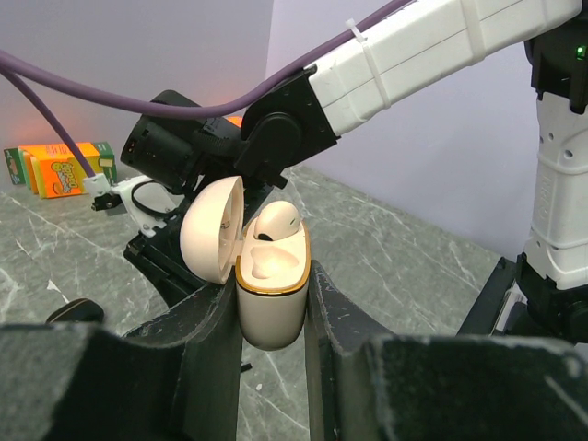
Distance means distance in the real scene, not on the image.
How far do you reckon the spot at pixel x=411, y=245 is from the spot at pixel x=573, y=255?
Approx. 316 millimetres.
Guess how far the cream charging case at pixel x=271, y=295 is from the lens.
Approx. 100 millimetres.
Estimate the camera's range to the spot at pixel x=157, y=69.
Approx. 736 millimetres.
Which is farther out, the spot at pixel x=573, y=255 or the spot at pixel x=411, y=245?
The spot at pixel x=411, y=245.
